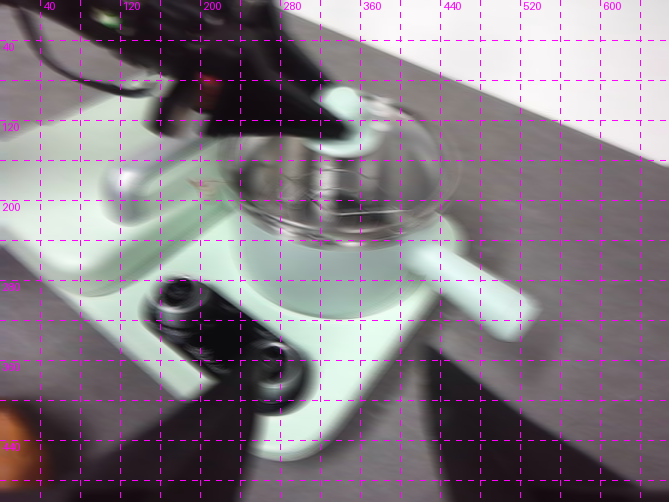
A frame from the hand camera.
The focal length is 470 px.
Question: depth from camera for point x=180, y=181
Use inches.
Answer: 14.1 inches.

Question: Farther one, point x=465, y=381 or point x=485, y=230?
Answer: Point x=485, y=230.

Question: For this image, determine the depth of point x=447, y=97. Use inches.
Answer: 25.6 inches.

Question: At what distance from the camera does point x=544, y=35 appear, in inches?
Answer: 23.3 inches.

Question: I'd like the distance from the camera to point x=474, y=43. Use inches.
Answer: 25.5 inches.

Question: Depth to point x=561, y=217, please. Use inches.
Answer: 20.2 inches.

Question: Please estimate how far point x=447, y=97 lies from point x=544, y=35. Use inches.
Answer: 5.3 inches.

